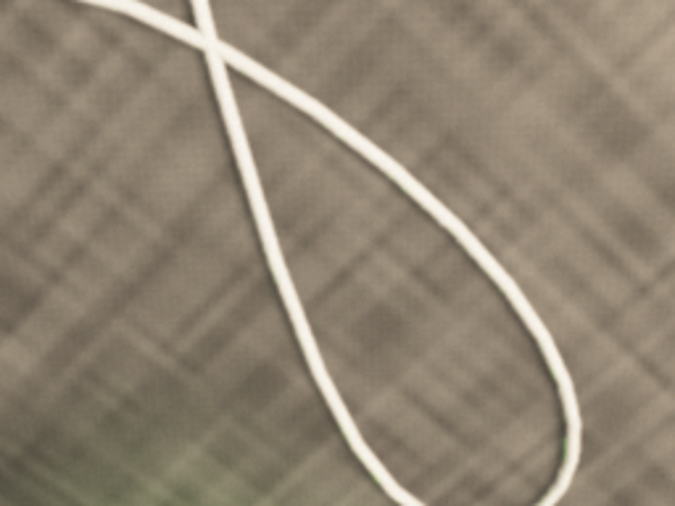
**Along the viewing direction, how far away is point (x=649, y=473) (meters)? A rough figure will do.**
I'd say 0.25 meters.

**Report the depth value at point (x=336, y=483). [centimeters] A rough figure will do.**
About 25 centimeters.

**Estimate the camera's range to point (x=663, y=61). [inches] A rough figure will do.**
Point (x=663, y=61) sits about 8 inches away.

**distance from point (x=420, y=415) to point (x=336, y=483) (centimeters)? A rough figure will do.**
It's about 3 centimeters.

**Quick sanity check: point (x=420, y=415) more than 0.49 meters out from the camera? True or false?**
False.

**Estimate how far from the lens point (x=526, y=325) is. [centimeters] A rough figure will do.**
Its depth is about 23 centimeters.

